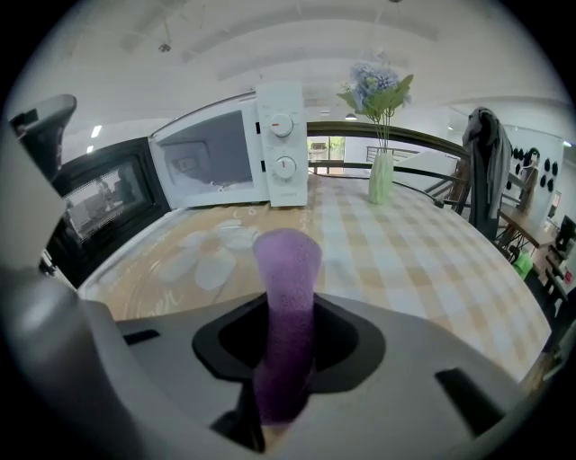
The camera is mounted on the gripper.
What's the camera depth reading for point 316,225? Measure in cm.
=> 24.0
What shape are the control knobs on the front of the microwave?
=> Round
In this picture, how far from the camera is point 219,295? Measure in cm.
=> 12.9
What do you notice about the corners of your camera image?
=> The corners are dark, as the wide-angle lens leaves a black border around the view.
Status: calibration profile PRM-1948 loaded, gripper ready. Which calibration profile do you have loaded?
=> The loaded calibration profile is PRM-1948.
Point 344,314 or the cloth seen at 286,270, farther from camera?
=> cloth seen at 286,270
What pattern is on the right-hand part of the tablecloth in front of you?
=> A checked pattern
